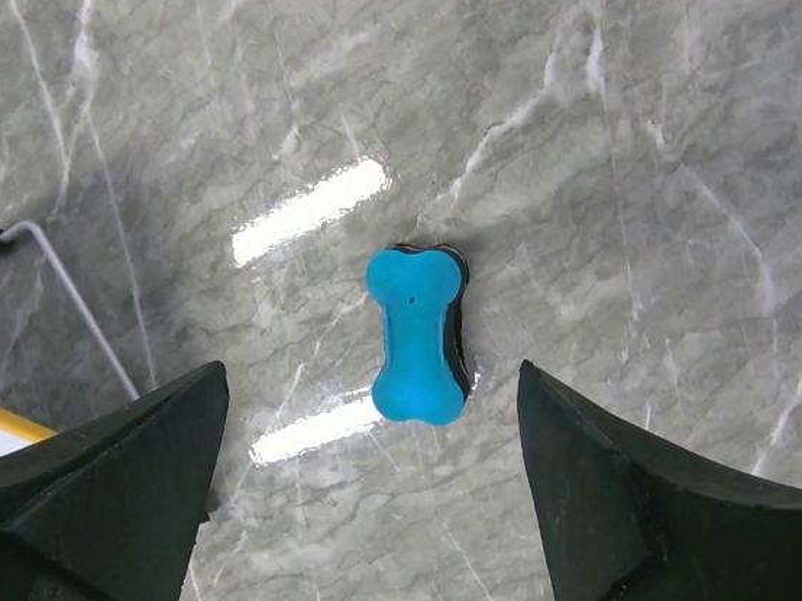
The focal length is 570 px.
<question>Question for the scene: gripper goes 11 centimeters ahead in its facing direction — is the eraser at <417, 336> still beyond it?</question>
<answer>No.</answer>
